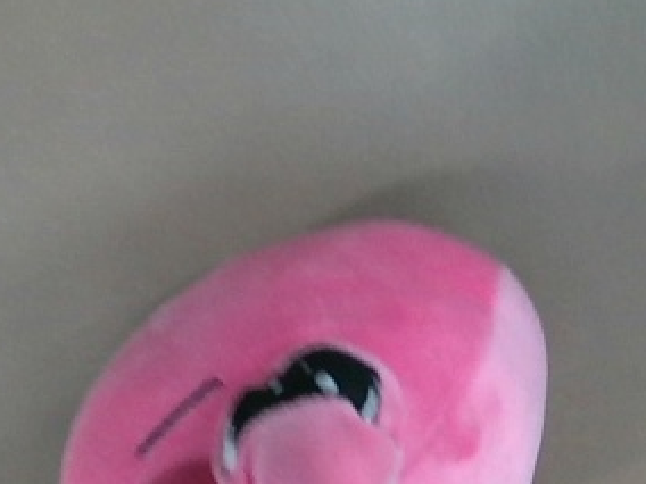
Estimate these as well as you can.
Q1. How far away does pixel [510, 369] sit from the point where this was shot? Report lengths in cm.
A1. It's 27.0 cm away.

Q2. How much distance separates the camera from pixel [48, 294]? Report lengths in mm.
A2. Depth: 377 mm.

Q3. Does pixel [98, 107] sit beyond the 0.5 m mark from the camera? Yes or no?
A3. No

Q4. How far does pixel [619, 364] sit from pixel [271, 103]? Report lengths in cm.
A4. 18.0 cm or so.

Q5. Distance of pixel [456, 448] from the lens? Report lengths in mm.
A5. The depth is 246 mm.

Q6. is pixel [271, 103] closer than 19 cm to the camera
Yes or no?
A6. No

